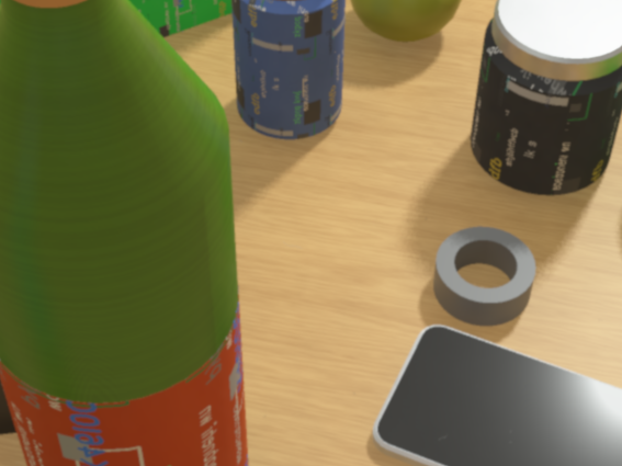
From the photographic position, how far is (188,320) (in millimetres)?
405

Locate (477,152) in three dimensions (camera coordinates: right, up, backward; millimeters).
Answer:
(92, 44, -699)

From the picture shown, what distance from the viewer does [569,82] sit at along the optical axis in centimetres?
63.1

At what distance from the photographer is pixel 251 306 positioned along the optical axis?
642 millimetres

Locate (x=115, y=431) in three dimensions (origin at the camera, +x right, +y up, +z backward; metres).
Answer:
(-0.066, -0.067, -0.431)

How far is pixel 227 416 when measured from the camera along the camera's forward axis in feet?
1.533

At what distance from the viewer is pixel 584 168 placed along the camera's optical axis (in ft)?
2.218

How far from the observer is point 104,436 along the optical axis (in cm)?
43.3

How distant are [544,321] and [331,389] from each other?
116 mm

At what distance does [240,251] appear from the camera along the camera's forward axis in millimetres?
666

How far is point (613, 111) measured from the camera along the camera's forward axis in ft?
2.148

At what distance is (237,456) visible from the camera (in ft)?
1.630

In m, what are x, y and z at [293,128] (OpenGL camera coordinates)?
(-0.010, 0.058, -0.707)
